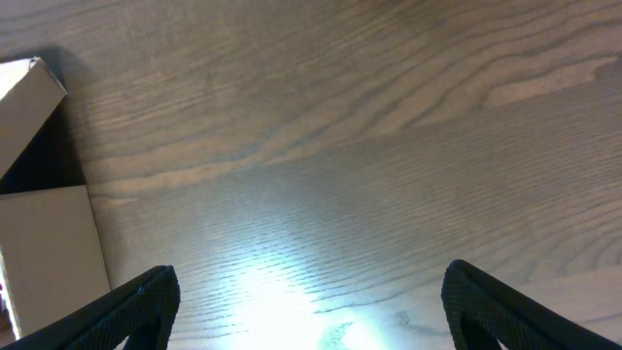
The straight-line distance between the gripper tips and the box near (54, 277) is 30.1 cm.
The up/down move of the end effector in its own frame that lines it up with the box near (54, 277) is 13.1 cm down.
